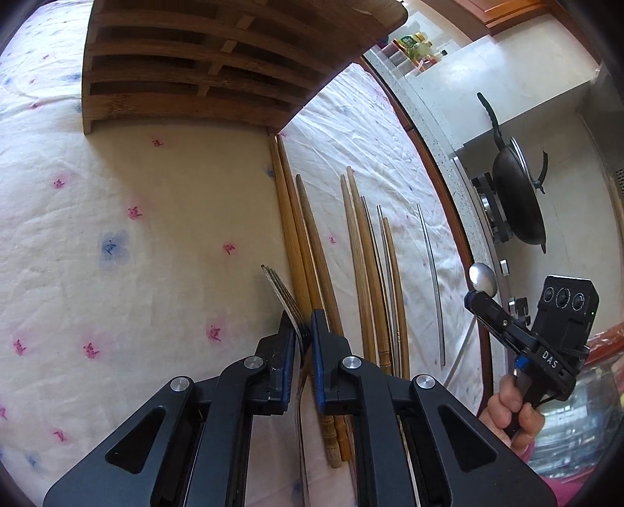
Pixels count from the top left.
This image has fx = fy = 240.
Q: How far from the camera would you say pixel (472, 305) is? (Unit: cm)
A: I'd estimate 15.5 centimeters.
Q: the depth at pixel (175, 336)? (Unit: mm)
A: Estimated at 88 millimeters.
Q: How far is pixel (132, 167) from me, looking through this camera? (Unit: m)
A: About 0.094 meters.
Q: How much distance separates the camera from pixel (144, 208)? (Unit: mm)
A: I'd say 95 millimeters.
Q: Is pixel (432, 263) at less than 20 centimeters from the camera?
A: No.
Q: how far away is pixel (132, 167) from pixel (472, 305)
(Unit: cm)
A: Around 24.8 centimeters, point to point.
